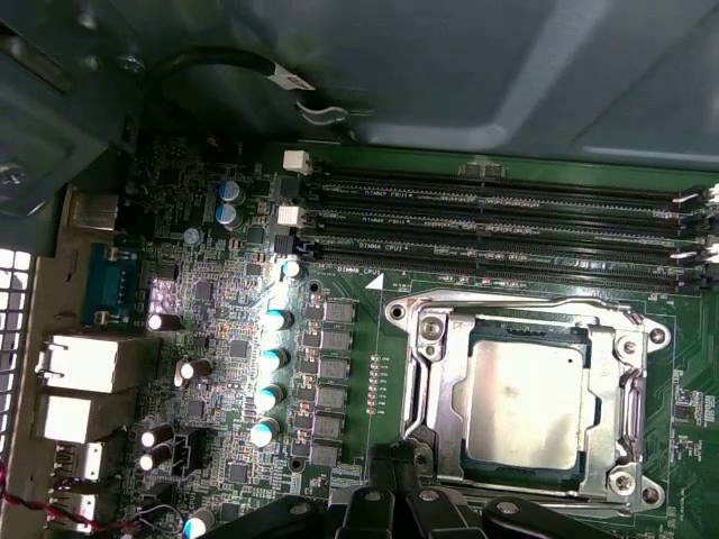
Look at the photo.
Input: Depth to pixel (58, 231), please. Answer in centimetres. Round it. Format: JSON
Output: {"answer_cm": 15}
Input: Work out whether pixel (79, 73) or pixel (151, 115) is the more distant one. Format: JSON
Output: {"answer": "pixel (151, 115)"}
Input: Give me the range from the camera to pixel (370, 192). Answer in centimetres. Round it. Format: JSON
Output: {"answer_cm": 17}
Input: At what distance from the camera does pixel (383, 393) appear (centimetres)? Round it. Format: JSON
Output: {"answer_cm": 16}
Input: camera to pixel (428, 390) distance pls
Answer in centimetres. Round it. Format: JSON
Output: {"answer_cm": 16}
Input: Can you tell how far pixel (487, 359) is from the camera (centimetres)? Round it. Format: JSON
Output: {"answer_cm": 16}
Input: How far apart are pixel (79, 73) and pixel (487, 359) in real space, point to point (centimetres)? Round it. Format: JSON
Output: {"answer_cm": 15}
